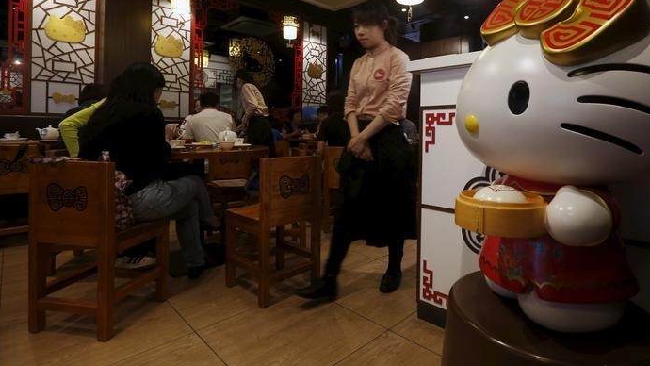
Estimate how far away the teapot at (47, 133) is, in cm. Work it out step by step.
Endpoints: (38, 132), (59, 132)
True size ~ 19.0 cm
Size in the image = 59 - 38 = 21 px
Focal length ~ 360 px
Distance from the camera = focal length * true size / size in the image = 360 * 19.0 / 21 = 325.7 cm
